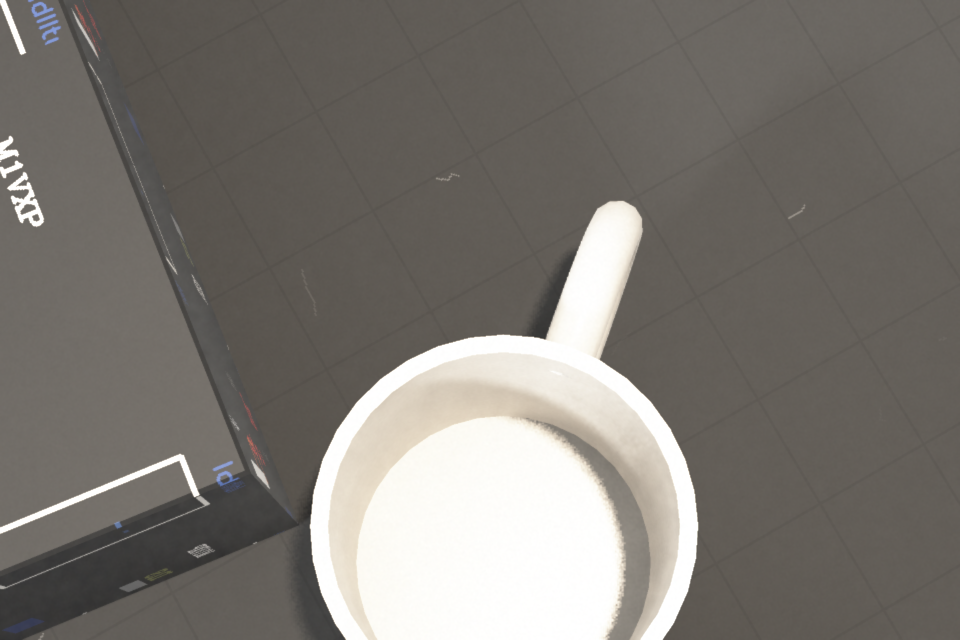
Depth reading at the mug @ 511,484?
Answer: 479 mm
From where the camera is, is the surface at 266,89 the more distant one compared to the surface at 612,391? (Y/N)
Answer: Y
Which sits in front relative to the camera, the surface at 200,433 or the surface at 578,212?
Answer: the surface at 200,433
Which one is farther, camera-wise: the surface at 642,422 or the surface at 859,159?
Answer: the surface at 859,159
